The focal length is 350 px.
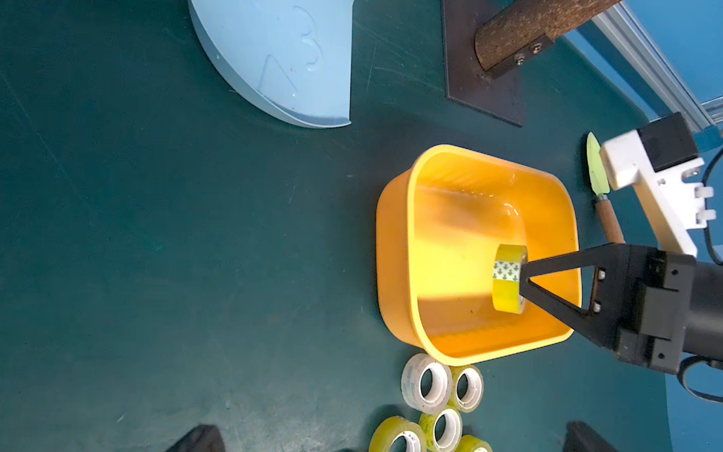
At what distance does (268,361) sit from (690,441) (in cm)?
81.7

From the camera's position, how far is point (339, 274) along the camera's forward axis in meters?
0.282

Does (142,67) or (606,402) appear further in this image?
(606,402)

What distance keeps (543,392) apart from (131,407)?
0.413 meters

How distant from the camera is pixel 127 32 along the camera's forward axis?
8.93 inches

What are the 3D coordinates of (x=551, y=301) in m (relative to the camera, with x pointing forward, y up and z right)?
(0.228, -0.050, 0.132)

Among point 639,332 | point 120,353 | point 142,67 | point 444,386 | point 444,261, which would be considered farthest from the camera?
point 444,261

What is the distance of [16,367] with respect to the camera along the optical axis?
0.616ft

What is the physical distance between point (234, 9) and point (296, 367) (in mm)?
241

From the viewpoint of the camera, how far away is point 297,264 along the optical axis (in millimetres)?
265

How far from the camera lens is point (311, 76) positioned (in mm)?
278

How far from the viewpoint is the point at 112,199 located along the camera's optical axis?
0.703 ft

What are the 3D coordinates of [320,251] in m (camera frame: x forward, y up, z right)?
(0.275, -0.020, -0.031)

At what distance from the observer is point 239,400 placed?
0.236 m

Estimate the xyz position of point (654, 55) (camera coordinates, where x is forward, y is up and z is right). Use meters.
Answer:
(0.496, 0.247, 0.455)

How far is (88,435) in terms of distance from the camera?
0.198 meters

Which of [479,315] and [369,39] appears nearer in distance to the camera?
[369,39]

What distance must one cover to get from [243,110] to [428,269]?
0.202m

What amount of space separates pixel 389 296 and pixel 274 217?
10.5 cm

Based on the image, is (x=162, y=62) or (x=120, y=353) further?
(x=162, y=62)

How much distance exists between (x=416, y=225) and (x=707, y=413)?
71.8 cm

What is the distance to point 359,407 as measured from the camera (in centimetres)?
27.8

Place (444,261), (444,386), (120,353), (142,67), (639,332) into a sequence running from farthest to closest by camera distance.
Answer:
(444,261), (444,386), (142,67), (120,353), (639,332)
